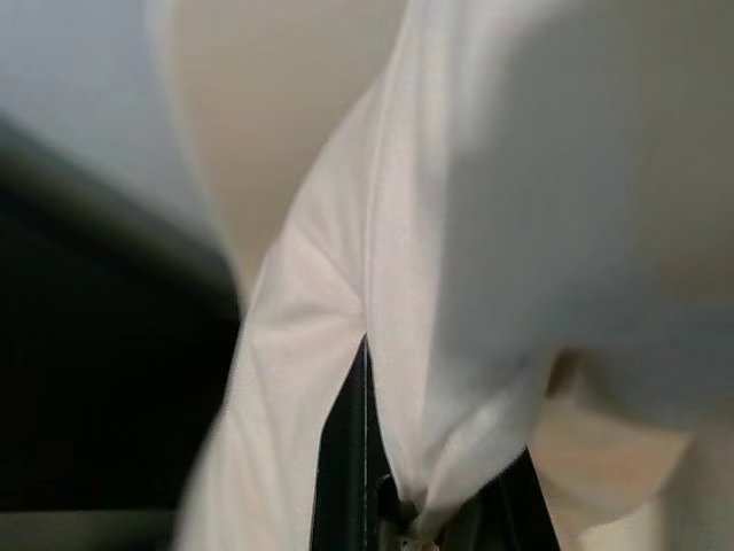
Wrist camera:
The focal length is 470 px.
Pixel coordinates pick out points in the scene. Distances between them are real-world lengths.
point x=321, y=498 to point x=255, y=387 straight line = 8 cm
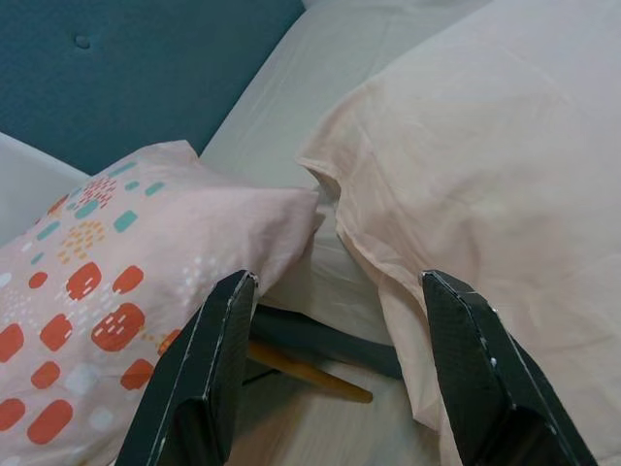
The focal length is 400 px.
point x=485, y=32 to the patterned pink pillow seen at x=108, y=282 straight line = 37 cm
